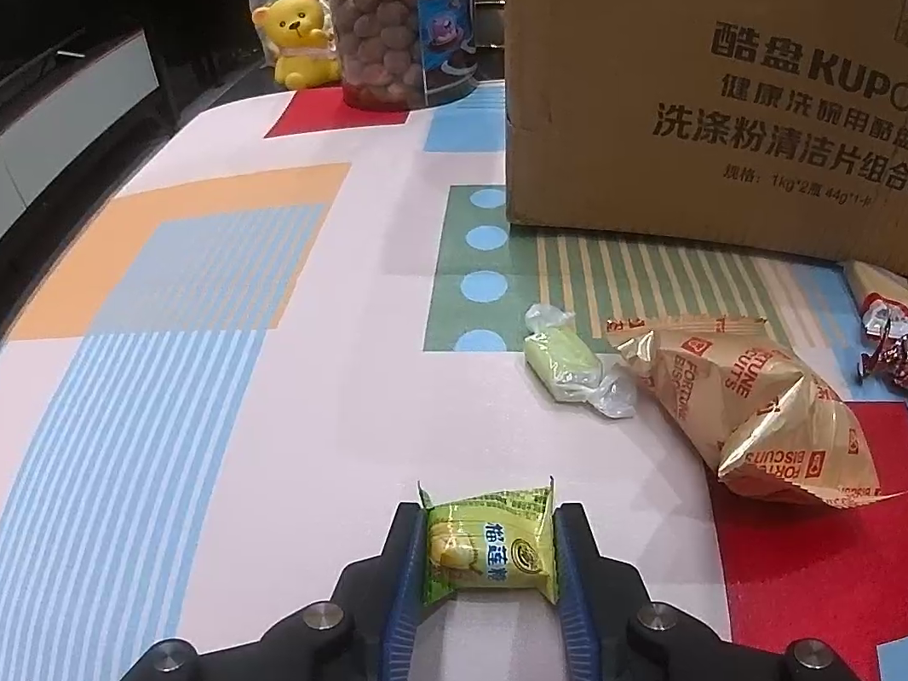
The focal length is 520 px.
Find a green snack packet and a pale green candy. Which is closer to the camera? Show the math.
Green snack packet: pixel (487, 557), depth: about 11.0 cm
Pale green candy: pixel (564, 361), depth: about 15.5 cm
Comparison: 11.0 < 15.5
Closer to the camera: green snack packet
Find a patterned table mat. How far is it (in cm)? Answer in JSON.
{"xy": [172, 353], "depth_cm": 17.3}
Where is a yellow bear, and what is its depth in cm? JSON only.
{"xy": [300, 37], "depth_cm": 31.5}
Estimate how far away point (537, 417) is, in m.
0.154
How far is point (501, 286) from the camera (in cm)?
19.0
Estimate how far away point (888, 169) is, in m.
0.154
